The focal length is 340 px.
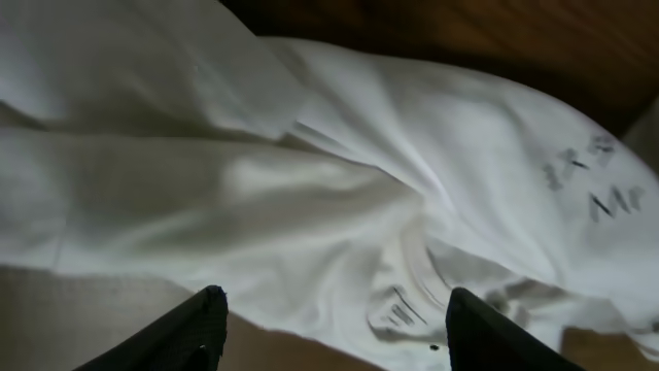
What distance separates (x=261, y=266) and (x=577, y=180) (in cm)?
16.6

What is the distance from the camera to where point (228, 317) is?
171mm

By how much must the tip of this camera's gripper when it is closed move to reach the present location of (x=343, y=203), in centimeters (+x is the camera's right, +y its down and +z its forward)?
(0.6, -2.5, 6.4)

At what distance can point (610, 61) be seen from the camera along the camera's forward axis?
0.200 metres

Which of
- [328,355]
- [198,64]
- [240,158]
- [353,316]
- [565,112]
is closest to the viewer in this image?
[198,64]

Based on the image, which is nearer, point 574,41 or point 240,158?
point 240,158

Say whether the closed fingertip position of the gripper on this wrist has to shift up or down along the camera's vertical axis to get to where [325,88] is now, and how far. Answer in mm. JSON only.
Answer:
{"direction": "up", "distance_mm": 73}

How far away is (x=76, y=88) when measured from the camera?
104 millimetres

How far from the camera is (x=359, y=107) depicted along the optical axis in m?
0.140

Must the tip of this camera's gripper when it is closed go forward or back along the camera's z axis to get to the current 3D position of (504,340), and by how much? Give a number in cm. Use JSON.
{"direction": "back", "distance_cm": 3.1}

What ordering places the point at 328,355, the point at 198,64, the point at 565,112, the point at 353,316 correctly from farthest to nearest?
the point at 328,355, the point at 353,316, the point at 565,112, the point at 198,64

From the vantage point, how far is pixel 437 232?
19.4cm

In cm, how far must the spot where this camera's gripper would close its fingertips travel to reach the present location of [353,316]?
10.4

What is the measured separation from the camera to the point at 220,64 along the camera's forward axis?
0.116 meters

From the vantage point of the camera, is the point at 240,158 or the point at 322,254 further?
the point at 322,254

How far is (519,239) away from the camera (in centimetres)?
18.5

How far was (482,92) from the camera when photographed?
0.148 metres

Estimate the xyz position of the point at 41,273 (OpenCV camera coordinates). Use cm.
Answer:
(-10.8, 3.2, 12.3)

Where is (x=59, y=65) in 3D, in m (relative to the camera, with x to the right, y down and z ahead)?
(-0.082, -0.036, 0.099)

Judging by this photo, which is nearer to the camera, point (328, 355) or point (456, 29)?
point (456, 29)

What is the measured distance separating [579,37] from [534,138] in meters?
0.071

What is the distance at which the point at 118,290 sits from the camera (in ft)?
0.453

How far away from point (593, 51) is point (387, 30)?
140 mm

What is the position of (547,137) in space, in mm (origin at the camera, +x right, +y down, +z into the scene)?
(106, -24, 164)

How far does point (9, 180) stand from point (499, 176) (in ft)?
0.646

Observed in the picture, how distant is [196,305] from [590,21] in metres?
0.231

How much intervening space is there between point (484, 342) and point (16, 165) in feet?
0.487
